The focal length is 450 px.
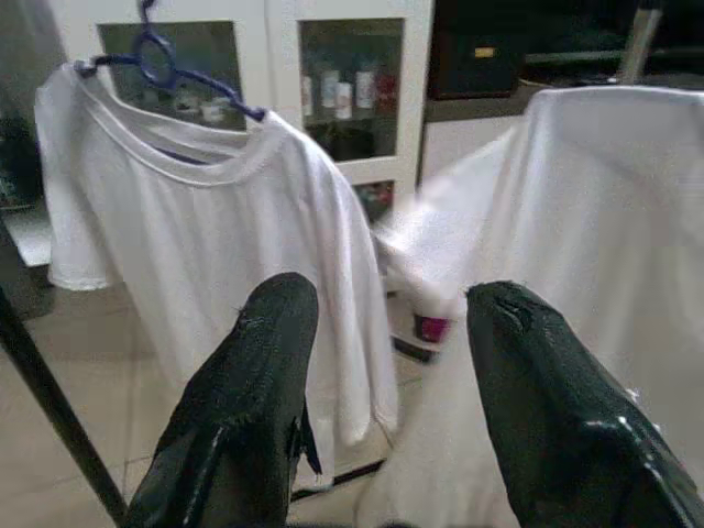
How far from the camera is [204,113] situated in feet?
3.173

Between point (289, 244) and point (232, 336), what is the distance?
1.152 ft

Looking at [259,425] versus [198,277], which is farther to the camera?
[198,277]

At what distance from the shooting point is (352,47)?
0.965 meters

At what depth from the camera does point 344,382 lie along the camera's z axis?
0.470 meters

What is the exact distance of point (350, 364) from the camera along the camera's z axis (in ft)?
1.499

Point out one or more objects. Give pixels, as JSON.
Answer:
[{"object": "blue hanger", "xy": [164, 67]}]

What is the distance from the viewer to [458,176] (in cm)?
39.8

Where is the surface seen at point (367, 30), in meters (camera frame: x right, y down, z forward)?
(0.028, -0.495, 0.942)

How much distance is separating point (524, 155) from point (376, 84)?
2.411ft

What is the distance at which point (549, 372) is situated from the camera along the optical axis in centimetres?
6.8

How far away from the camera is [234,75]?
2.989 ft

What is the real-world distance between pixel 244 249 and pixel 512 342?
0.384 metres

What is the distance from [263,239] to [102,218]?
193 mm

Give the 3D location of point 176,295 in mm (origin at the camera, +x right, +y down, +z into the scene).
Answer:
(-195, 35, 489)

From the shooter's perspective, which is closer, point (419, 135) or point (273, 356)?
point (273, 356)

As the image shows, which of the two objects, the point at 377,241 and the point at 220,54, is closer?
the point at 377,241

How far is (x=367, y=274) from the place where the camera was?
40.7 centimetres
